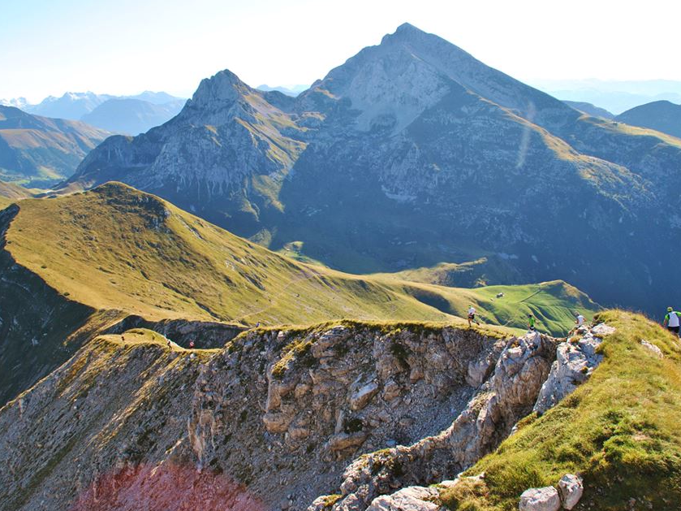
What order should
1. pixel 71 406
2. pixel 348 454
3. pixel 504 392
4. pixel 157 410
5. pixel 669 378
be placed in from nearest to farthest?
pixel 669 378 < pixel 504 392 < pixel 348 454 < pixel 157 410 < pixel 71 406

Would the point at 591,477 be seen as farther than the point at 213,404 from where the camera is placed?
No

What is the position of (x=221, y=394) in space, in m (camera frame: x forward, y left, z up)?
(49.41, 13.20, -15.44)

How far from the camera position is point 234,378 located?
50.2 metres

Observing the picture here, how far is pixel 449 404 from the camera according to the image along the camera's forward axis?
35696 millimetres

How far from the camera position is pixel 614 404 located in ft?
75.6

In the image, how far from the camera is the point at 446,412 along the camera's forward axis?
115 feet

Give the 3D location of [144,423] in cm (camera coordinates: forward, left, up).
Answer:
(5789, 2552, -2193)

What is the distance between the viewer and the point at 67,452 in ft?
213

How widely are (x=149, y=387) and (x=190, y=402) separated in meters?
12.1

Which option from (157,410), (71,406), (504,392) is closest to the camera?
(504,392)

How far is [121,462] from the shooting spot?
178 feet

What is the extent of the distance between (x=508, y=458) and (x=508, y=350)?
10.4 m

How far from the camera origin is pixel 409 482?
2958 centimetres

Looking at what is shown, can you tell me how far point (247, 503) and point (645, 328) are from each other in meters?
34.7

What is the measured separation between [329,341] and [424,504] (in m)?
23.1

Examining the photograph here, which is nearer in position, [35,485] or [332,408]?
[332,408]

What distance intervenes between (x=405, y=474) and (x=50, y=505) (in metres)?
53.5

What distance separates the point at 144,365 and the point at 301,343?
38694 millimetres

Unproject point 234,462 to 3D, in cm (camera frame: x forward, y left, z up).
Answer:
(4418, 1051, -2053)

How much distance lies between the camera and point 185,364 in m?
62.4

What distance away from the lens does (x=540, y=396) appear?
2744 cm

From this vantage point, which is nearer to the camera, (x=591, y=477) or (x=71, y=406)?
(x=591, y=477)
